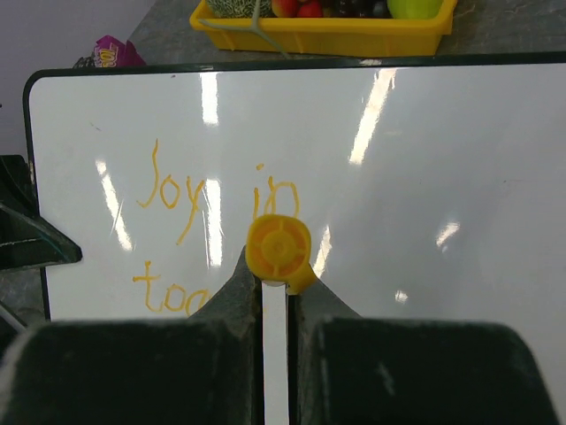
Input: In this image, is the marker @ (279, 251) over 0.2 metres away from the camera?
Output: no
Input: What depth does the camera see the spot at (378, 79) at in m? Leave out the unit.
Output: 0.20
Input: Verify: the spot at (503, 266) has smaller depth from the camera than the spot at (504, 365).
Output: no
